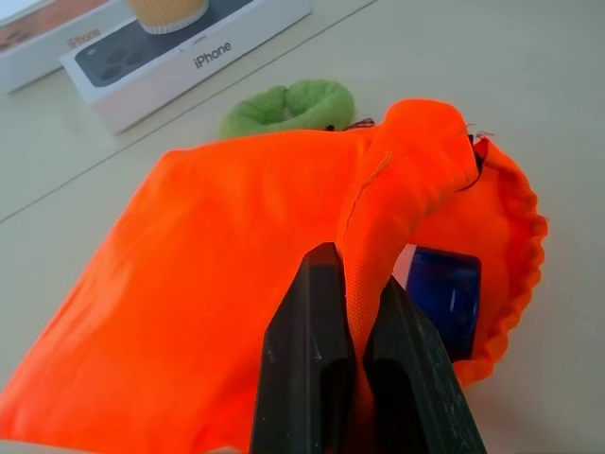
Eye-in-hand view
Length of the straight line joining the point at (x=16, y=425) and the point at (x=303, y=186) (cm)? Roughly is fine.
12 centimeters

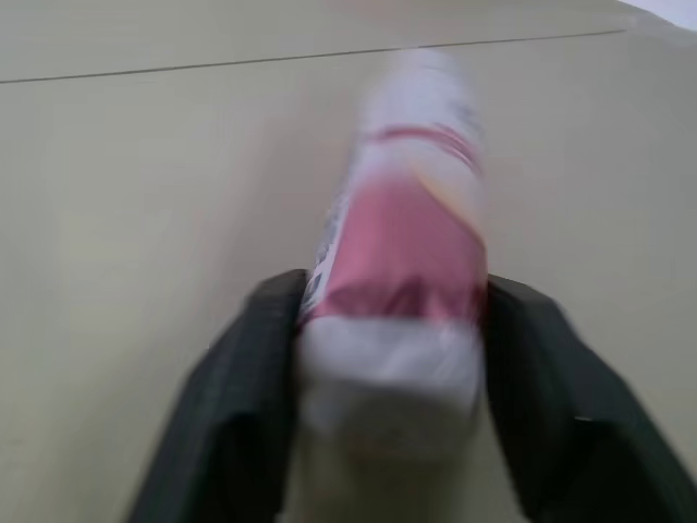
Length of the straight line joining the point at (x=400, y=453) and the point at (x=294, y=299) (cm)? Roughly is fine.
3 centimeters

